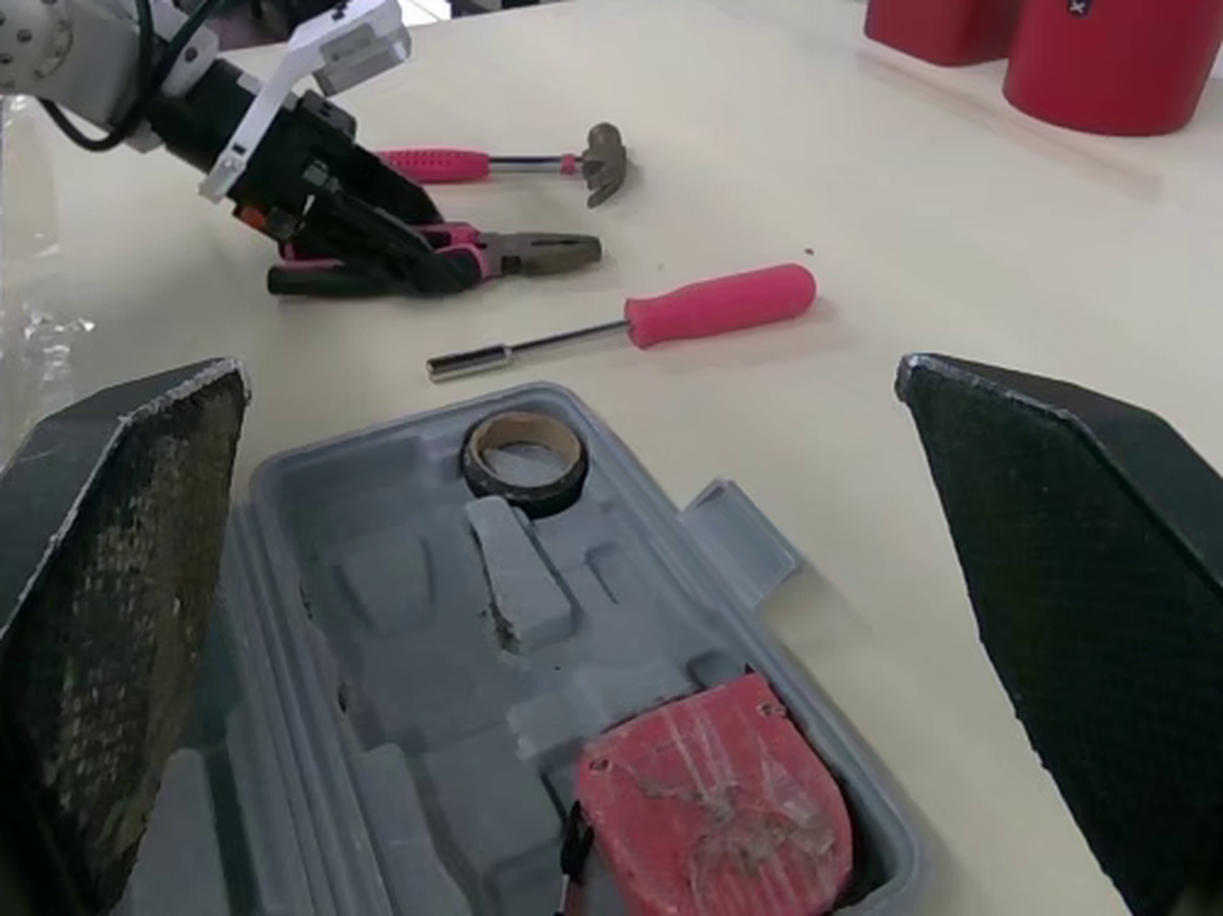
Operator: For the tape roll located at (544, 500) and the pliers located at (478, 257), whose distance to the camera is larger? Use a full sentence.
Robot: Measured from the camera, the farther of the tape roll located at (544, 500) and the pliers located at (478, 257) is the pliers.
Operator: Jaw opening for the tape roll located at (544, 500)? Round it. Use a full sentence.
Robot: The real width of the tape roll located at (544, 500) is roughly 4 cm.
Operator: Estimate the distance that separates the pliers located at (478, 257) and the tape roll located at (544, 500). Round it. Use a full sentence.
Robot: Measured in 3D, the distance from the pliers located at (478, 257) to the tape roll located at (544, 500) is 15 cm.
